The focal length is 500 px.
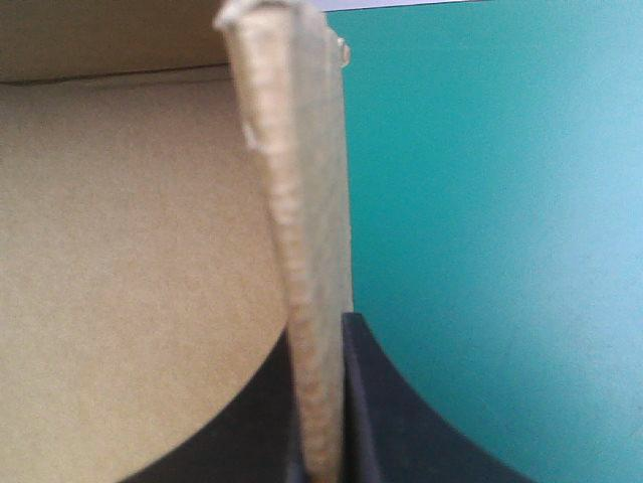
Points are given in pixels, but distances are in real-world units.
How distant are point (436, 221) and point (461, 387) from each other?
122 mm

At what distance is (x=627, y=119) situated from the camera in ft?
1.13

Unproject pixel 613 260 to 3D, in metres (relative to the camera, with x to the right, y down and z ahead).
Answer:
(0.187, 0.027, 0.320)

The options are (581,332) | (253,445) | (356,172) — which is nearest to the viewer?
(253,445)

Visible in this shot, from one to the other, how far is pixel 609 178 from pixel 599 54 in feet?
0.32

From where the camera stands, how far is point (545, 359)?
320mm

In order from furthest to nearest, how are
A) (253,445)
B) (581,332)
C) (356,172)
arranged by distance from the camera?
(356,172) → (581,332) → (253,445)

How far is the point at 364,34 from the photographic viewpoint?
19.36 inches

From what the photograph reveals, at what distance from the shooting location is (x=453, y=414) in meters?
0.33

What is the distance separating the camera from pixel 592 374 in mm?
306

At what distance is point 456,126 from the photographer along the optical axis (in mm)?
406

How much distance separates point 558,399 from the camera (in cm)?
30.9

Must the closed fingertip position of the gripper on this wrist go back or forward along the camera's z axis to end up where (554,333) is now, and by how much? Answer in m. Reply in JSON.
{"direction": "forward", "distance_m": 0.200}

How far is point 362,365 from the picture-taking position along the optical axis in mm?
92

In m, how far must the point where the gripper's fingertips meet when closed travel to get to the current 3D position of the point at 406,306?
0.26

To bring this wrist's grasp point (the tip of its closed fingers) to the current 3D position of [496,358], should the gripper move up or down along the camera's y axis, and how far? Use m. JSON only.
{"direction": "down", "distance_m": 0.061}

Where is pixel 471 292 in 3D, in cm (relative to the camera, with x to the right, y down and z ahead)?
(10.8, 5.3, 35.5)

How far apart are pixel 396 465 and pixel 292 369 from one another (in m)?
0.03

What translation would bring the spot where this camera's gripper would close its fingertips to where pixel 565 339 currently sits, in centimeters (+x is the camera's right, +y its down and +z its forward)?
(15.4, 4.5, 19.6)

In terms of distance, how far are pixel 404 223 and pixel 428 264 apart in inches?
1.56

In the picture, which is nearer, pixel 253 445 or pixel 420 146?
pixel 253 445

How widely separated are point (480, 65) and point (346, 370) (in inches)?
14.93

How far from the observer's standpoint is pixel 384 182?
421 mm

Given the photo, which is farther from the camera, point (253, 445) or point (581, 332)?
point (581, 332)

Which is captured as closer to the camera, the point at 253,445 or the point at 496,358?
the point at 253,445

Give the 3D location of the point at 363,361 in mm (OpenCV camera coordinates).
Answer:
(8, 27, 94)
